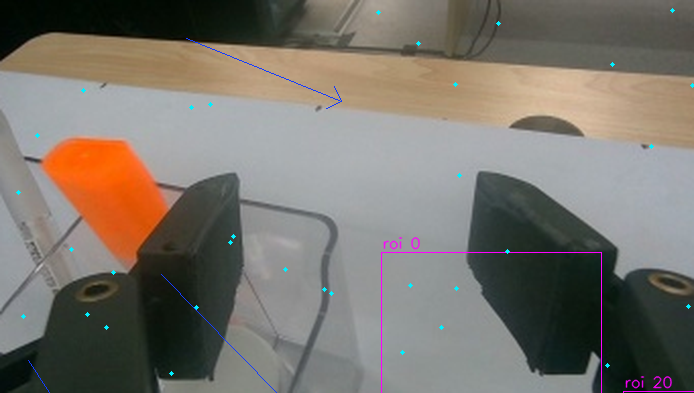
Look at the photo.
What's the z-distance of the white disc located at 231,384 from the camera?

Roughly 107 millimetres from the viewpoint.

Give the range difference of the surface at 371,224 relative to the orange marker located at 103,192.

Around 131 millimetres deeper.

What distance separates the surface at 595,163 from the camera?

I'd estimate 258 millimetres.

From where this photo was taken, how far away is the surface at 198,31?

It's roughly 1341 millimetres from the lens.

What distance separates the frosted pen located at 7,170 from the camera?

About 143 millimetres.

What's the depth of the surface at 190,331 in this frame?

The depth is 73 millimetres.

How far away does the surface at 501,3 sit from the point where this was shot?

It's about 1752 millimetres away.

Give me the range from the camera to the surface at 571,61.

Maybe 1456 millimetres.

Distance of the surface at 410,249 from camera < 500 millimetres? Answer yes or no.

yes

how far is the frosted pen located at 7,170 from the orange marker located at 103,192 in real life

Somewhere around 59 millimetres.

